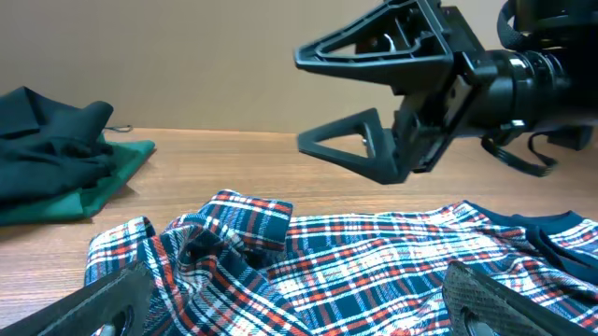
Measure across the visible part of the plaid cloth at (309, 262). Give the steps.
True size ≈ 48.9 cm
Endpoints: (87, 262), (548, 262)
Size in pixels = 548 - 87 = 461 px
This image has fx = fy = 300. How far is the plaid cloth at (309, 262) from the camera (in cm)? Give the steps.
Depth = focal length · true size / size in pixels = 300 · 48.9 / 461 = 31.8 cm
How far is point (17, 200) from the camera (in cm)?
30.7
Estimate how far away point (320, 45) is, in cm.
17.2
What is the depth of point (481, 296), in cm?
7.6
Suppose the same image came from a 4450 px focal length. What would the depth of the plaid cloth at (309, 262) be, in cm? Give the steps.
Depth = focal length · true size / size in pixels = 4450 · 48.9 / 461 = 472.0 cm
